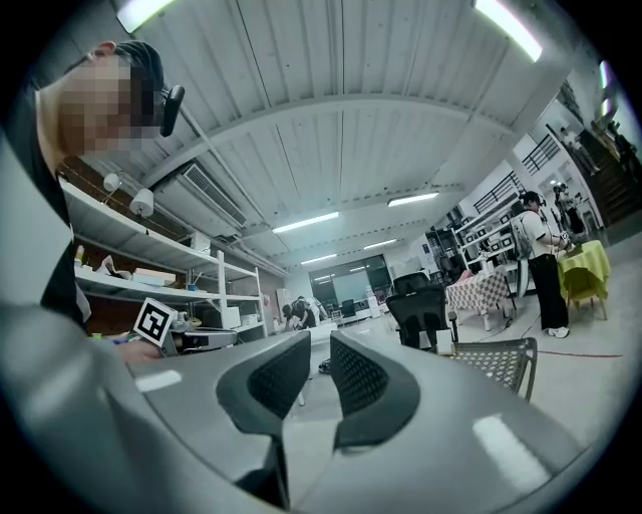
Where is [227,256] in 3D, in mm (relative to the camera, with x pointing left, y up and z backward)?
(2011, 6, -2943)

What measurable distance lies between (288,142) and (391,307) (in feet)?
6.92

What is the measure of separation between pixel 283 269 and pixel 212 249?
281.3cm

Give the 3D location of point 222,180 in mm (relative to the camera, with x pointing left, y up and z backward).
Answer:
(1348, 1046, -1721)

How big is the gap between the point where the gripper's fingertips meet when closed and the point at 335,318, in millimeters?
5452

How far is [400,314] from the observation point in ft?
4.14

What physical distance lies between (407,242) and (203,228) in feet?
21.17

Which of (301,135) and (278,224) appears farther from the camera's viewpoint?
(278,224)

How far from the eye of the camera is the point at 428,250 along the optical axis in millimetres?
5524

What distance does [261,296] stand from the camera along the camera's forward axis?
2559 mm

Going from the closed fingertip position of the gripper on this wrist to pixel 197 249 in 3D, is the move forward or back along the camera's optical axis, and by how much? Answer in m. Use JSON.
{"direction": "forward", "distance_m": 1.288}

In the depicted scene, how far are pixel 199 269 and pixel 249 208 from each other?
1.30 m

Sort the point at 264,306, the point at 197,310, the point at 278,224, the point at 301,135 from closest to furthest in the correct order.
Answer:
the point at 301,135, the point at 197,310, the point at 264,306, the point at 278,224

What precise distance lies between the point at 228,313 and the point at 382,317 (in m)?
5.16

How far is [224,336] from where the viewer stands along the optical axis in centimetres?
24.4

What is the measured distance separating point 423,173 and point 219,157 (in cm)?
337.6

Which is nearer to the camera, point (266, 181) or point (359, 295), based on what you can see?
point (266, 181)

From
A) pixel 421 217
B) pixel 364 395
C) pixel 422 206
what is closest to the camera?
pixel 364 395

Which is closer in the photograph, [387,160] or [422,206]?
[387,160]

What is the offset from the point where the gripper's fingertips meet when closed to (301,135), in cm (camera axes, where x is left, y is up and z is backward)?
(21.8, 145.6, -135.3)

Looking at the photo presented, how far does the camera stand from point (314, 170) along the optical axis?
2.02 m

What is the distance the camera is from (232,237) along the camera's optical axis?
2581 millimetres

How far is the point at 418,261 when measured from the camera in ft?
18.17

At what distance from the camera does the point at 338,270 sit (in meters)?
5.48

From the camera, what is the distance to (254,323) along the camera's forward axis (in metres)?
2.14

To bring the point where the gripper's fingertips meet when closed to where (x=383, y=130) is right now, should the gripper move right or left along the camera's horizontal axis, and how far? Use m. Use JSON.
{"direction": "right", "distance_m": 0.813}

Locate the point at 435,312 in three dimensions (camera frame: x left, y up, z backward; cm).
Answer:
(-99.1, -48.3, -107.9)
